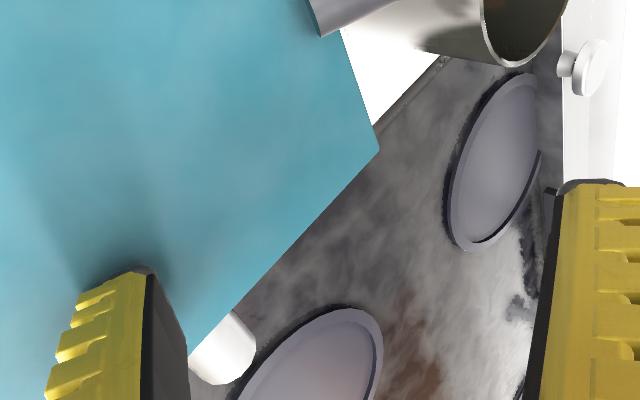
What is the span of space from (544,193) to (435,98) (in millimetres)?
308

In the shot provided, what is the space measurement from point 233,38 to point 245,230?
0.197ft

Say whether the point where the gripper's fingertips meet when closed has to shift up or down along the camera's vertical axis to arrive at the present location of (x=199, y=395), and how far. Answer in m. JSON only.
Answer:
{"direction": "down", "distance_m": 0.122}

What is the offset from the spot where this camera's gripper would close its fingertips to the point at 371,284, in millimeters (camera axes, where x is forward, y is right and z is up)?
(363, 40, -60)

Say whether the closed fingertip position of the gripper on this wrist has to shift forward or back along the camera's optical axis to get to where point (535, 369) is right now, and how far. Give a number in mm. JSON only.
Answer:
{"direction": "back", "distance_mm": 61}

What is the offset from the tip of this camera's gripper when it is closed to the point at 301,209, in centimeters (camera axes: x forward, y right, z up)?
(4.8, -1.5, 1.6)

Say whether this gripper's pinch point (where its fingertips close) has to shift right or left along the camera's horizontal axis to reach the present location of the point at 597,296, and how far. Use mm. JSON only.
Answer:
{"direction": "right", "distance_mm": 37}

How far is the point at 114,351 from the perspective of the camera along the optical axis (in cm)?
10.9

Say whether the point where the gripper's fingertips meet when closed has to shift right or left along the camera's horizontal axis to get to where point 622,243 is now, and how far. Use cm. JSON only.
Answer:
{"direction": "right", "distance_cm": 4.6}

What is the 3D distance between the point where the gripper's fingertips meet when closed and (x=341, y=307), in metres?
0.343

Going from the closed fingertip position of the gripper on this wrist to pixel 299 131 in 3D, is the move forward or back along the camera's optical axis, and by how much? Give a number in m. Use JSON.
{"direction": "forward", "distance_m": 0.034}

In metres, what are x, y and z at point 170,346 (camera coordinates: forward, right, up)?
(0.130, -0.036, -0.035)

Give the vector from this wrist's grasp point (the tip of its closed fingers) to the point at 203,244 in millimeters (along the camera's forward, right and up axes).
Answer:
(22, -44, 6)

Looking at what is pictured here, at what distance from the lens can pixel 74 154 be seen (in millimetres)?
126

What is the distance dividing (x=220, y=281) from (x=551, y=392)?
0.117 meters

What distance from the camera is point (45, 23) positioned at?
0.369ft

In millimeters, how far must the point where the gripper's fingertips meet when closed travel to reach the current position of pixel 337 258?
312

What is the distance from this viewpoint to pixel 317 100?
17.7 centimetres

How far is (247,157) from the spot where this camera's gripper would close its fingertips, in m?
0.050

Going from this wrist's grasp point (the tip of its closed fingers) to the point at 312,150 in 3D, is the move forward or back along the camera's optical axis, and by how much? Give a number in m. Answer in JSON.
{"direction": "forward", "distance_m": 0.042}
